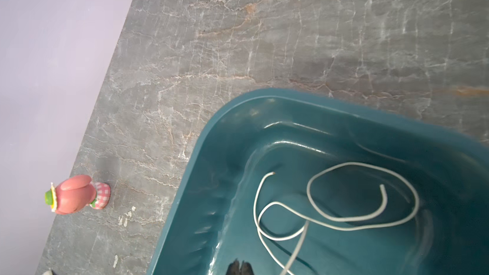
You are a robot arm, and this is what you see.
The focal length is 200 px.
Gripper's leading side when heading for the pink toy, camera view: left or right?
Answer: Left
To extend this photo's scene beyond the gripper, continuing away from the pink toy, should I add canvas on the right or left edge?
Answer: Right
